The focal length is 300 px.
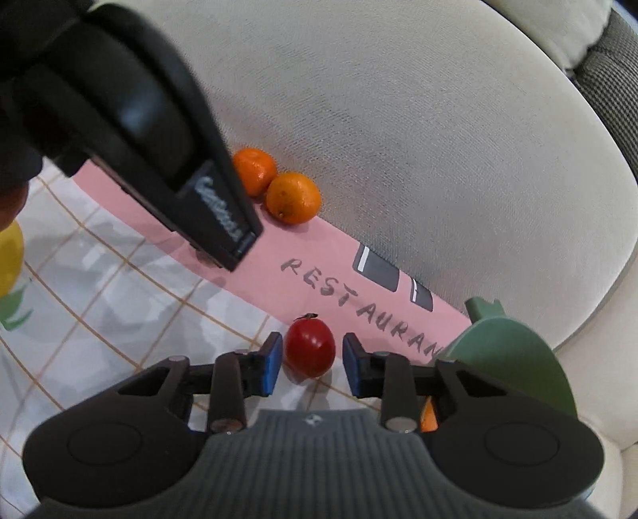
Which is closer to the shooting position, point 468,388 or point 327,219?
point 468,388

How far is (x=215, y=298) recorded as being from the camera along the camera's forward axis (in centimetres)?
17.2

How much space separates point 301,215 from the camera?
0.751 feet

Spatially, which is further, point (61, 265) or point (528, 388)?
point (528, 388)

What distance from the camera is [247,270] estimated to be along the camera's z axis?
19.5 centimetres

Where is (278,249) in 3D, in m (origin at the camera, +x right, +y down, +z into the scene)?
(-0.028, -0.014, 0.219)

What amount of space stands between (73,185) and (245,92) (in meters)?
0.163

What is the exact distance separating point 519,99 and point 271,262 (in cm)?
25.4

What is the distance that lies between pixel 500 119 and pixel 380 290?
0.603 feet

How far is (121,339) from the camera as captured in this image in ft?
0.435

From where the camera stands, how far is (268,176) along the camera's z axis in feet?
0.769

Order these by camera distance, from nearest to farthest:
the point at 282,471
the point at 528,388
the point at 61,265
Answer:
1. the point at 282,471
2. the point at 61,265
3. the point at 528,388

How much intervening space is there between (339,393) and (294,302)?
6.5cm

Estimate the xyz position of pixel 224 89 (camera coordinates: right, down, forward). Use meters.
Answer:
(-0.083, -0.163, 0.227)

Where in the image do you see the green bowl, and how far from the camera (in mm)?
[514,359], 179 mm

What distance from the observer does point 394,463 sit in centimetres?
4.5

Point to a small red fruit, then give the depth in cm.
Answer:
(310, 347), 15.7 cm

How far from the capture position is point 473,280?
264 millimetres

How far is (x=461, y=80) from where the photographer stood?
0.190m
